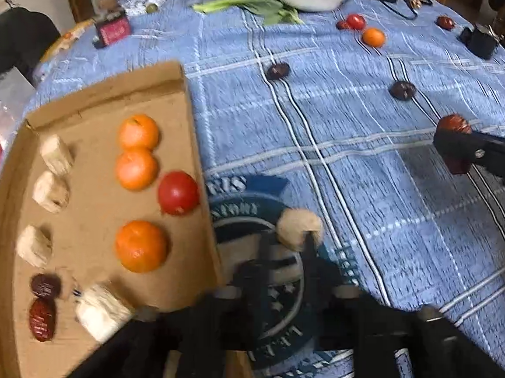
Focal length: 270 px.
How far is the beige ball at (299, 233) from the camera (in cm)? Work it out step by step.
True size ≈ 2.7 cm
Opposite edges: (299, 208), (299, 251)
Size in pixels = 251 - 208 = 43 px
Distance = focal length · true size / size in pixels = 270 · 2.7 / 43 = 17.0 cm
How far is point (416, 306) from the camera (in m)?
0.146
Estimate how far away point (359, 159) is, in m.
0.219
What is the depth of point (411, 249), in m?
0.172
